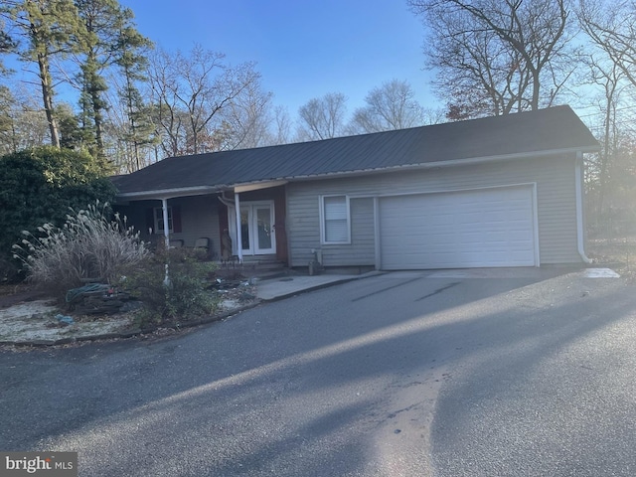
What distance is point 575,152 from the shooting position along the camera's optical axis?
10.1 metres

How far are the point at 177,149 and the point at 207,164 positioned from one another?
1752cm

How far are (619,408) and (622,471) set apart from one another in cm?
95

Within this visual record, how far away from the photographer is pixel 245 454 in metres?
2.95

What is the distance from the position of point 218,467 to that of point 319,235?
10.3 m

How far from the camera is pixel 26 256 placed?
11.4 meters

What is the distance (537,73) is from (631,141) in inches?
491

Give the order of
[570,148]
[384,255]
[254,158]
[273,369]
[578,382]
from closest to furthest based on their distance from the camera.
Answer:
[578,382], [273,369], [570,148], [384,255], [254,158]

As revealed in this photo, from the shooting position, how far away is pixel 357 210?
12625 millimetres

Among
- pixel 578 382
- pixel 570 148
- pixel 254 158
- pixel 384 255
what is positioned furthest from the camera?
pixel 254 158

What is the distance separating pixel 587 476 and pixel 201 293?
5785mm

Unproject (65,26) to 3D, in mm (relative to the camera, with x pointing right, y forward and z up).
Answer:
(-11959, 20375, 10032)

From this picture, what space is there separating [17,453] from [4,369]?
2.61 metres

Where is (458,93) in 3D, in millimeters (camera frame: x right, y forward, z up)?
(8587, 26312, 8829)

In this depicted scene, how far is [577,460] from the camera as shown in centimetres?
265

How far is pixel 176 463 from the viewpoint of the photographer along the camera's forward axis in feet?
9.46

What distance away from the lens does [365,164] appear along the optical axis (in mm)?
12508

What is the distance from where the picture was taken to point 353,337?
5695 mm

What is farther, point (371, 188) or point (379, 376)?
point (371, 188)

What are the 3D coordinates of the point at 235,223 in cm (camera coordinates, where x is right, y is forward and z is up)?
(-289, 1499, 54)

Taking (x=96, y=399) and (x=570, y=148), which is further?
(x=570, y=148)

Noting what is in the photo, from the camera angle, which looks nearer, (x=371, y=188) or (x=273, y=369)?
(x=273, y=369)

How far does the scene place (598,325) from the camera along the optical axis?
5523 mm
